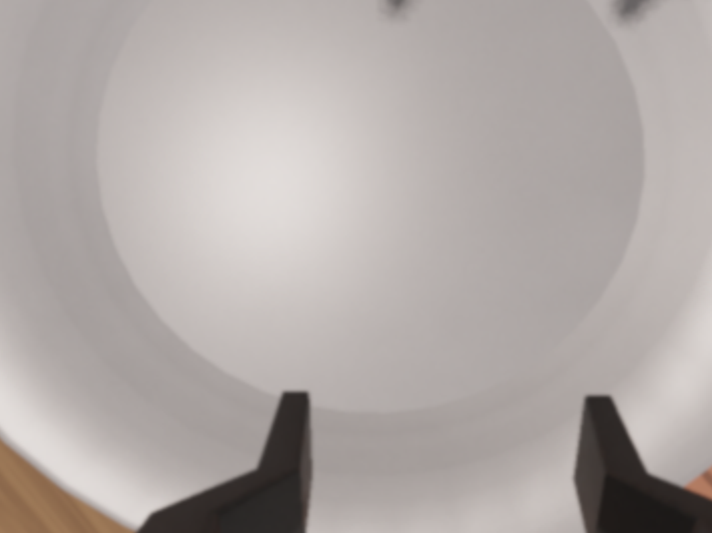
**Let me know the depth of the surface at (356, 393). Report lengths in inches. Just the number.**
11.5

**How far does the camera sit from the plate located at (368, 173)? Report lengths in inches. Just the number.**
10.3

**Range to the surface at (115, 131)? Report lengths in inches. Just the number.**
10.2

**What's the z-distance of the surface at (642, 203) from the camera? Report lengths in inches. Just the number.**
10.3

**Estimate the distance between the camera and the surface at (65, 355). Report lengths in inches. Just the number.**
11.0

